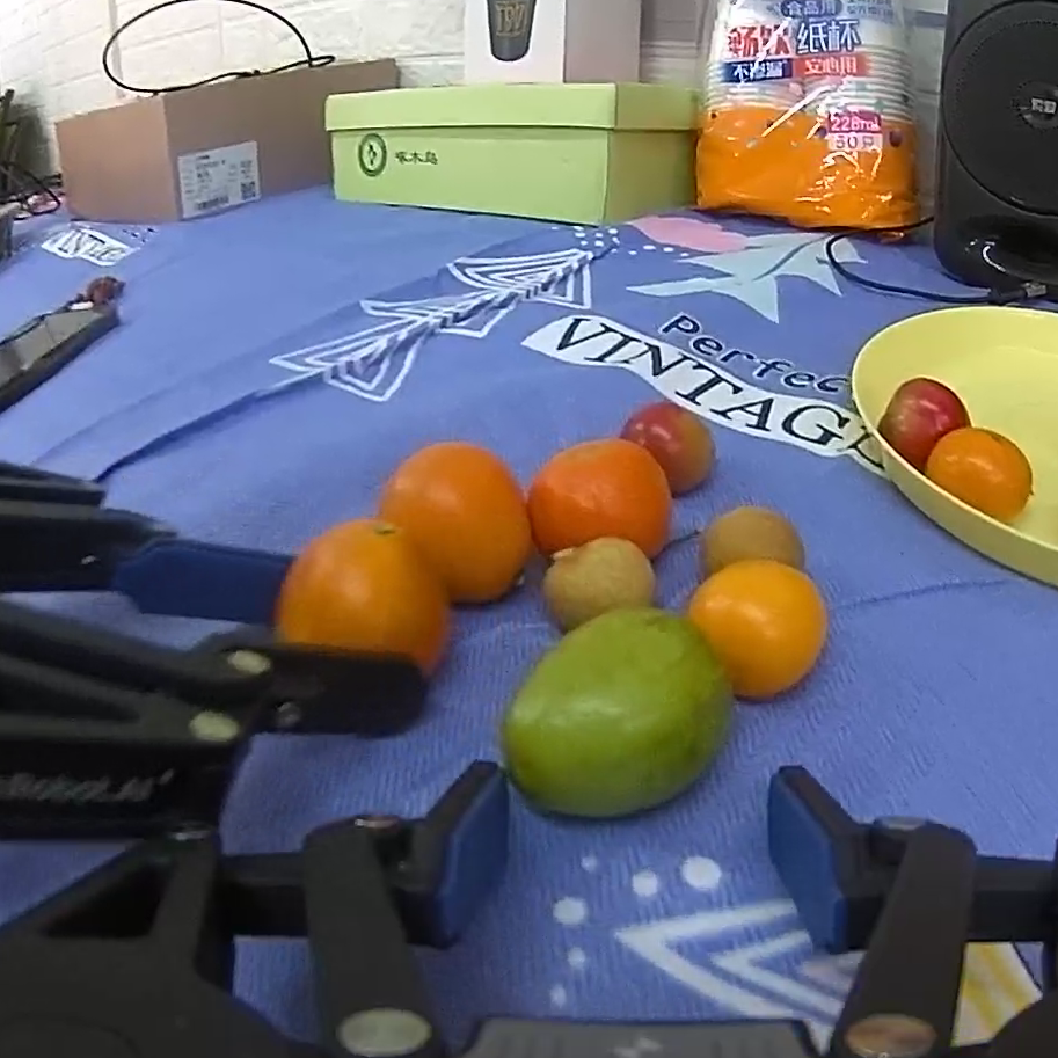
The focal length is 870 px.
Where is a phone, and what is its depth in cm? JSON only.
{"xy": [36, 352], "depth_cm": 38.5}
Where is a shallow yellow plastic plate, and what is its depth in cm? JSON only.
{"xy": [1034, 378], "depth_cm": 34.2}
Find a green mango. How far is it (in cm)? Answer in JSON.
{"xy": [615, 723], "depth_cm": 15.4}
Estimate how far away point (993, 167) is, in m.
0.40
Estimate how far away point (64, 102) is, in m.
1.11
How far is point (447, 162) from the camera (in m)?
0.56
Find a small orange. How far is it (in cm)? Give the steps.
Pixel: (757, 613)
Opposite edges: (729, 564), (800, 681)
Size in pixels = sqrt((800 - 729)^2 + (681 - 564)^2) = 137 px
True size ≈ 3.2 cm
Distance from the camera = focal length * true size / size in pixels = 870 * 3.2 / 137 = 20.3 cm
